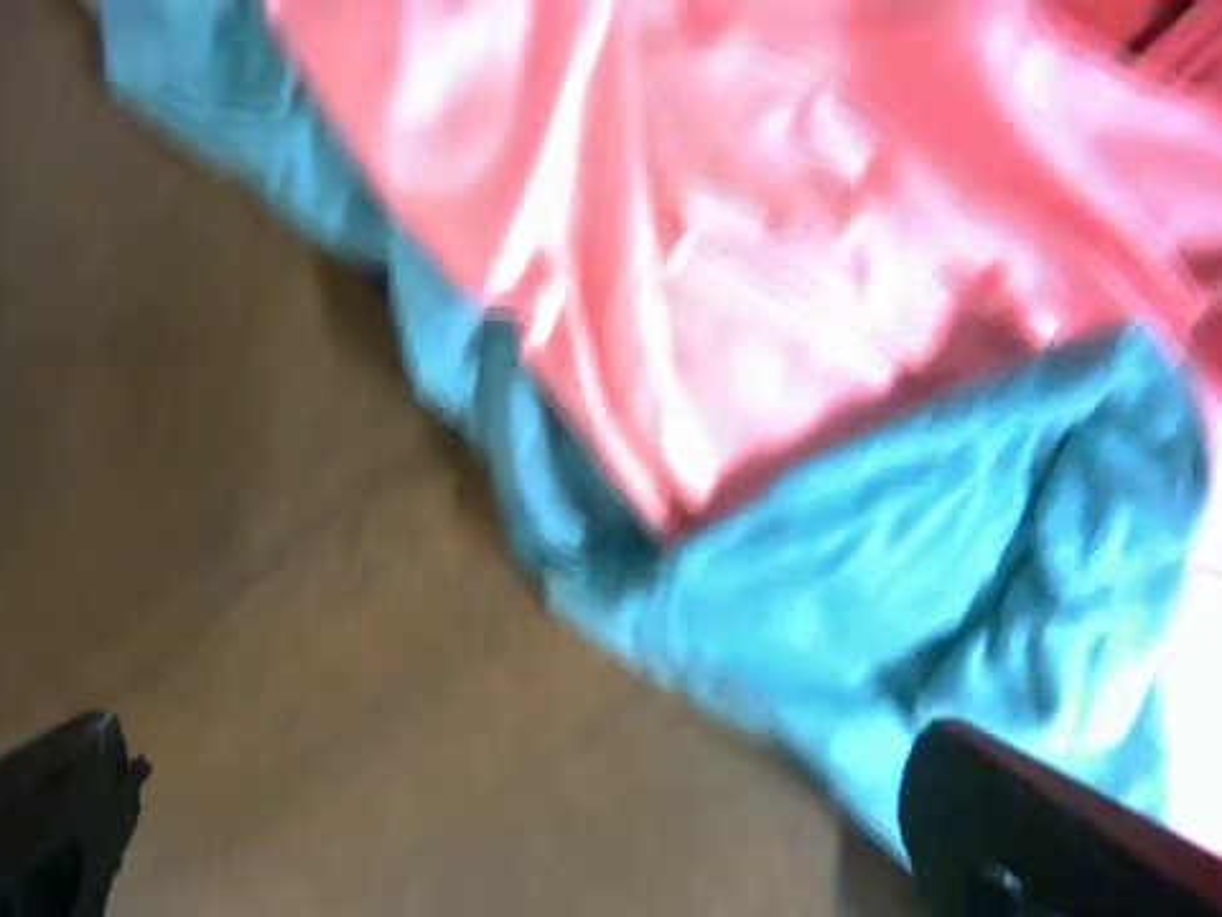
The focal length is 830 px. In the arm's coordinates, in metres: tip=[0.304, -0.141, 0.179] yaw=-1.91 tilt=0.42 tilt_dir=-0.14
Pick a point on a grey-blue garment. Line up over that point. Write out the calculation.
Grey-blue garment: pixel (940, 582)
Spot straight below the gripper: (561, 568)
Error right in the picture ~ 0.102 m
Error up in the picture ~ 0.000 m
Picture right, in the arm's axes = (cos(yaw), sin(yaw)) = (cos(-1.91), sin(-1.91)) = (-0.333, -0.943)
Picture up, in the arm's axes = (-sin(yaw), cos(yaw)) = (0.943, -0.333)
Move = error right * picture right + error up * picture up = 0.102 * (-0.333, -0.943) + 0.000 * (0.943, -0.333) = (-0.034, -0.096) m
Goal = tip + move = (0.304, -0.141) + (-0.034, -0.096) = (0.270, -0.237) m
Length of the move = sqrt((-0.034)**2 + (-0.096)**2) = 0.102 m
Lined up to begin with (within 0.02 m)? 0.102 >= 0.02, so no
